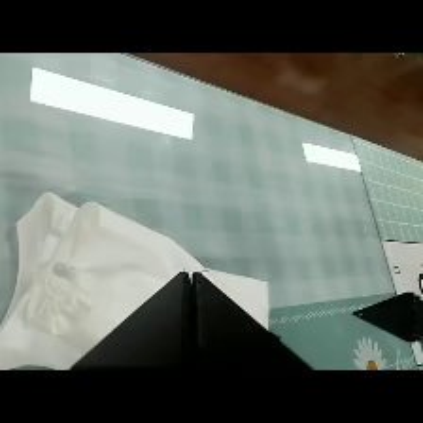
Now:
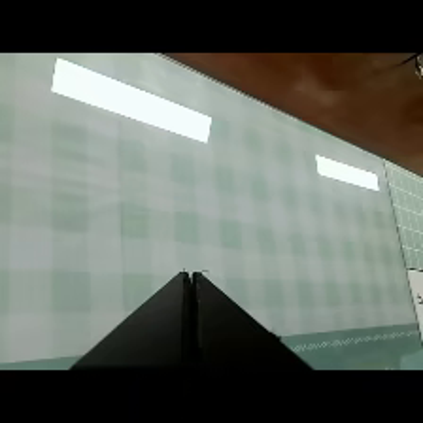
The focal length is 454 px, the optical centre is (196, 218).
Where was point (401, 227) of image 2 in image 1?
[373, 200]
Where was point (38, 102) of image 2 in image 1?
out of view
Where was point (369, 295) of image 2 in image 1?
[343, 267]
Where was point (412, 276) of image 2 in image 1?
[388, 247]
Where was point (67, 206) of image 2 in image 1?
[21, 199]
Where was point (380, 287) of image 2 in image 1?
[354, 260]
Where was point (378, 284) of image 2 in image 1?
[352, 256]
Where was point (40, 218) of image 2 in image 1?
out of view
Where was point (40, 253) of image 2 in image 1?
out of view
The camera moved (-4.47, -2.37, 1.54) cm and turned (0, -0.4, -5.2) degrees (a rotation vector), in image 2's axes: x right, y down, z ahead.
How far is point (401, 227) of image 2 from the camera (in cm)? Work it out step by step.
Same point in image 1: (373, 200)
Lens distortion: small
With the camera's turn undone = (373, 200) rotated by (0, 0.4, 5.2) degrees = (378, 216)
Shift in x = 378 - 401 = -23 px
Pixels from centre = 378 - 196 = 182 px
Depth = (focal length * move right - pixels from centre * move ahead) / shift = (454 * (-4.47) - 182 * 1.54) / (-23) = (-2029.38 - 280.28) / (-23) = -2309.66 / (-23) = 100.4 cm
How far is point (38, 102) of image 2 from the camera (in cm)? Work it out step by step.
Same point in image 1: out of view, so can't triangulate
Depth ≈ 45.7 cm
